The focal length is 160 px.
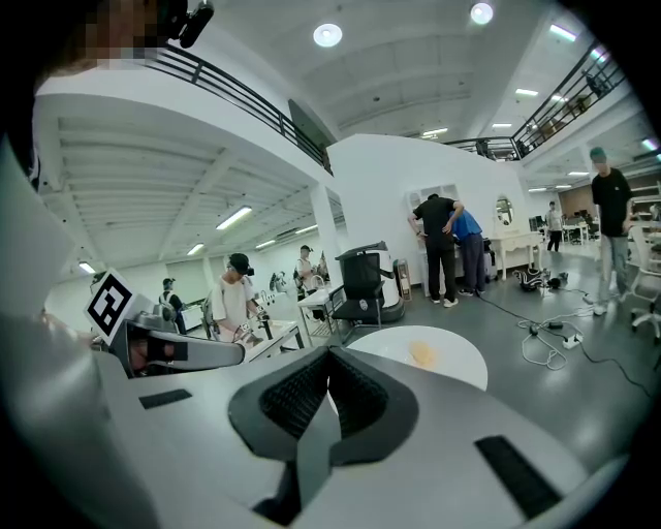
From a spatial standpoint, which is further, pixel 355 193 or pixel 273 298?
pixel 273 298

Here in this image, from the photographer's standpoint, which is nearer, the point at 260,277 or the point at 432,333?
the point at 432,333

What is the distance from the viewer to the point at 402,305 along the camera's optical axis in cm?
196.9

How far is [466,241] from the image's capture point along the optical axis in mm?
1763

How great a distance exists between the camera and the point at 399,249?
9.527 ft

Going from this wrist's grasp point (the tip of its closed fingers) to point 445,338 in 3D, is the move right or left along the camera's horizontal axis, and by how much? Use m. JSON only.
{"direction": "right", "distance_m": 0.437}

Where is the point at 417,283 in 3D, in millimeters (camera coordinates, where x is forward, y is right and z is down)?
(2868, 1741, 284)

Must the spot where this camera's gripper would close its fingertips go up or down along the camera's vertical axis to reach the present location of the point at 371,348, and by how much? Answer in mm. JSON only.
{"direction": "down", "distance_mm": 261}

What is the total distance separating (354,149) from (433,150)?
1.641 meters

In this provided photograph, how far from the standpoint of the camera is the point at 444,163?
223.8cm

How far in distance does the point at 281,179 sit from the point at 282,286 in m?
3.737

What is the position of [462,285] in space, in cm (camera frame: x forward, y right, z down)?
(228.5, 234.8, 29.0)

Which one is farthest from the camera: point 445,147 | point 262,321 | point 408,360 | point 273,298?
point 273,298

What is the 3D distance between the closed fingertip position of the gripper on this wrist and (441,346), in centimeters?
56.9

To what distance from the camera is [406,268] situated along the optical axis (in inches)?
95.33

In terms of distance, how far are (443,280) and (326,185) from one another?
8.672 feet

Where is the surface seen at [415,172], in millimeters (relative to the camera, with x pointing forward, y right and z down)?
(2500, 1644, -1888)

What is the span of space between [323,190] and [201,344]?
2.838m

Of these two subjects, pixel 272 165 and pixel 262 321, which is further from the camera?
pixel 272 165

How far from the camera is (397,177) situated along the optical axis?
2668 millimetres

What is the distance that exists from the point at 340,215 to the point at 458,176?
12.322 ft

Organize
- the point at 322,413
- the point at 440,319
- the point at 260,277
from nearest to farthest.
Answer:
the point at 322,413 → the point at 440,319 → the point at 260,277

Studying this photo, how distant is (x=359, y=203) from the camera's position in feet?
10.093

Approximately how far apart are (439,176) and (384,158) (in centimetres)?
113.9

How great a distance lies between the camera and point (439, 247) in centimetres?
178.3

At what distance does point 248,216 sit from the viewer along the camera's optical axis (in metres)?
3.644

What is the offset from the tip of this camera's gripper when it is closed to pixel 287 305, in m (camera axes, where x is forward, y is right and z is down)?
(4.436, -1.297, 1.033)
